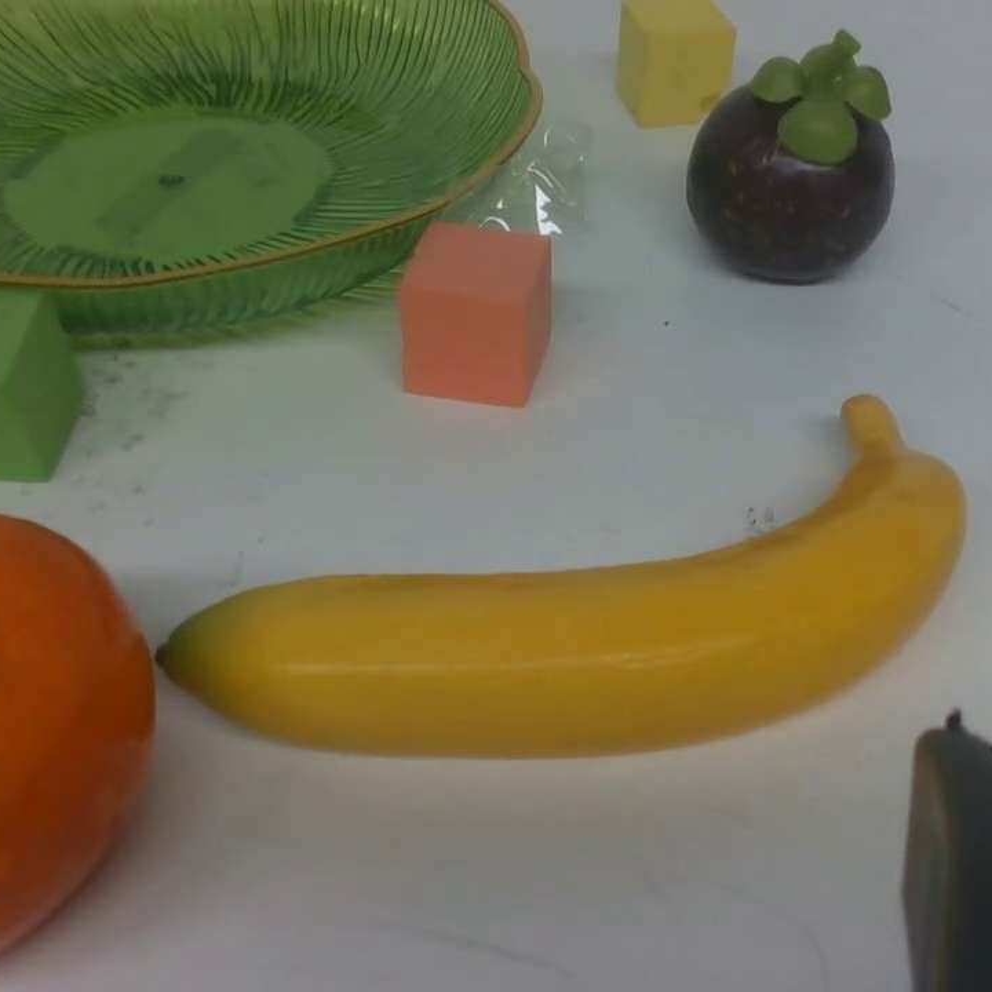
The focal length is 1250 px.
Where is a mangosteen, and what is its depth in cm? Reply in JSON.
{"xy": [788, 163], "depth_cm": 37.2}
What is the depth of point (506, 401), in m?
0.357
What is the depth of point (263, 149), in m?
0.457
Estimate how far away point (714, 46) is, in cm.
46.4
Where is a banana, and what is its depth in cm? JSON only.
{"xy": [648, 656], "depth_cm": 25.5}
